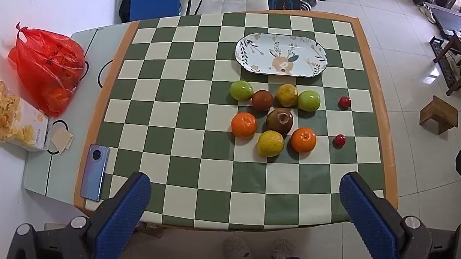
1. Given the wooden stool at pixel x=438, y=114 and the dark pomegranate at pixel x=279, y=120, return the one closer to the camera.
dark pomegranate
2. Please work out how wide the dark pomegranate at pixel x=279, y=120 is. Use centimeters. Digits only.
6.3
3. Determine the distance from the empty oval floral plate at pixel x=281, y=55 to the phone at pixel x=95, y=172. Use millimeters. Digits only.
637
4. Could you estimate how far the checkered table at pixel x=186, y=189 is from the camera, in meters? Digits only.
0.510
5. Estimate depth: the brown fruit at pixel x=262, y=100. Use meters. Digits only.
0.560
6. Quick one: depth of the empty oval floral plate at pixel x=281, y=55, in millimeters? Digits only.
678
